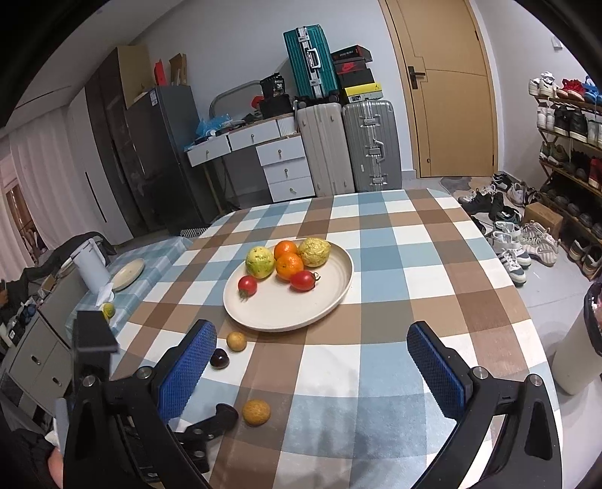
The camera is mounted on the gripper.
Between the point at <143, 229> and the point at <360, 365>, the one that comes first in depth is the point at <360, 365>.
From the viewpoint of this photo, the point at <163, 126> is 4.8 ft away.
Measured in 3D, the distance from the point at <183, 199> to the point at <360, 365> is 7.3 ft.
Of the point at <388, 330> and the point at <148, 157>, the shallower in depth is the point at <388, 330>.
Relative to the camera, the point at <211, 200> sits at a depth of 6.9 ft.
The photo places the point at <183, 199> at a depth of 6.3 ft.
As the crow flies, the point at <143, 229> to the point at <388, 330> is 9.9 ft.
